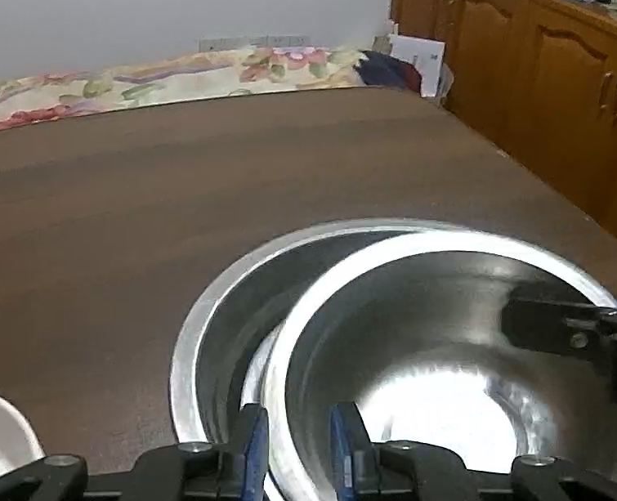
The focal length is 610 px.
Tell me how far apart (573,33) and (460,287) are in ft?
4.888

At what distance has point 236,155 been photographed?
1.350ft

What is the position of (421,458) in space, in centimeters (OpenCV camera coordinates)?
(2.0, 3.6, 10.0)

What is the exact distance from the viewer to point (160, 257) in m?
0.308

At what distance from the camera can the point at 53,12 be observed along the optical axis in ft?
5.834

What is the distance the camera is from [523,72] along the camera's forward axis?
1.630 meters

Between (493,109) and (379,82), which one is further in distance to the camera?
(493,109)

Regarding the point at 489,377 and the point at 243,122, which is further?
the point at 243,122

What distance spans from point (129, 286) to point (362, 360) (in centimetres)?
14.0

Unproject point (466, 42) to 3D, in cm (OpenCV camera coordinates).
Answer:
(51.1, -68.2, 185.6)

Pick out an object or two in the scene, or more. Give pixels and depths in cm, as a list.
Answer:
- shiny round stainless-steel bowl [431,365]: 20.6 cm
- dark brown wooden table [14,242]: 30.8 cm

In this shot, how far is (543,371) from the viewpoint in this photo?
0.653 feet

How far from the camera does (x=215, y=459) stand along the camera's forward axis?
10.5 cm

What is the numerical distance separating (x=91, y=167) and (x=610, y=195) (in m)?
1.368

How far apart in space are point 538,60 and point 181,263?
153.7 cm

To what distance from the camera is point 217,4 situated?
199.9 cm

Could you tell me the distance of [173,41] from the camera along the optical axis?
2.011 m
